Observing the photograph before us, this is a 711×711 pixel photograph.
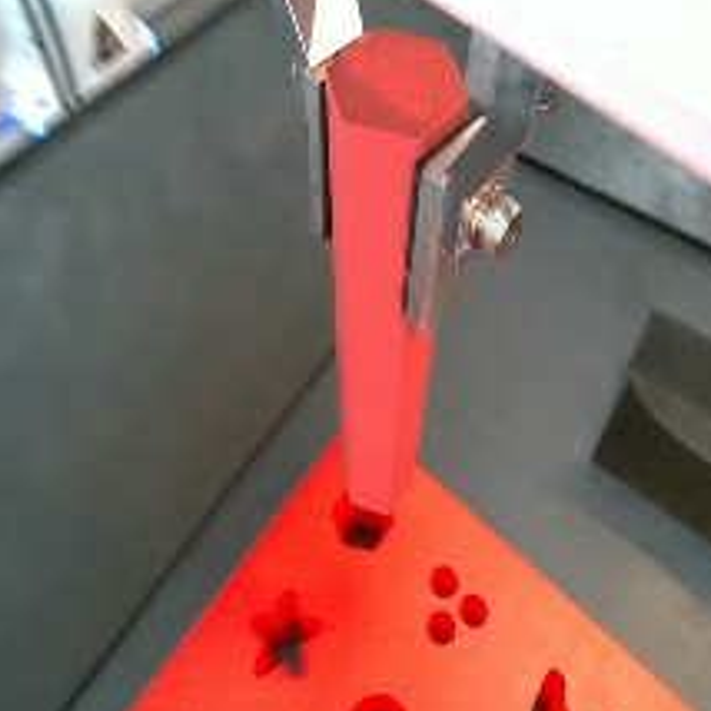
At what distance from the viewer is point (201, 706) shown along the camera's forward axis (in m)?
0.273

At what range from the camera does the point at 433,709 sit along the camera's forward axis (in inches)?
10.59

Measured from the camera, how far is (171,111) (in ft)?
1.215

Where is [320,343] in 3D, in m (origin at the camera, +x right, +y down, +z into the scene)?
(-0.029, -0.007, 0.432)

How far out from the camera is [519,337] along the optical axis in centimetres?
45.0

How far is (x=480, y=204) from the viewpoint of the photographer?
113mm

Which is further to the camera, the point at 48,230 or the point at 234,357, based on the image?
the point at 234,357

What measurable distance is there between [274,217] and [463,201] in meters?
0.317

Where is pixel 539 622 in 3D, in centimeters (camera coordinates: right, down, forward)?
(10.3, 11.2, 28.8)

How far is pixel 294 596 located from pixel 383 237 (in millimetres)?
215

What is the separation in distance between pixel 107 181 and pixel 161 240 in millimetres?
44

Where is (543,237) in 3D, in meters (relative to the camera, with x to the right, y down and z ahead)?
(0.184, -0.087, 0.509)

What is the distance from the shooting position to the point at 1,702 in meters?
0.297

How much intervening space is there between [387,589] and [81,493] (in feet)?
0.645

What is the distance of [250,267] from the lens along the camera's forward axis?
40.0cm

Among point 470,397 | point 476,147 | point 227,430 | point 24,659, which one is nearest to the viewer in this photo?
point 476,147

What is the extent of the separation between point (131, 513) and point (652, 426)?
0.346m

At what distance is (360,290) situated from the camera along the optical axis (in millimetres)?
157

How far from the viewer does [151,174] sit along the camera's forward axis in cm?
36.0

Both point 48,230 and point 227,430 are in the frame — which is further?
point 227,430

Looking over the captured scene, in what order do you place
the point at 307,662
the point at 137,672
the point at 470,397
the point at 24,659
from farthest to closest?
the point at 470,397
the point at 137,672
the point at 24,659
the point at 307,662

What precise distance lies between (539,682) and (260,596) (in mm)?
157

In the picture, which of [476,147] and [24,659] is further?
[24,659]
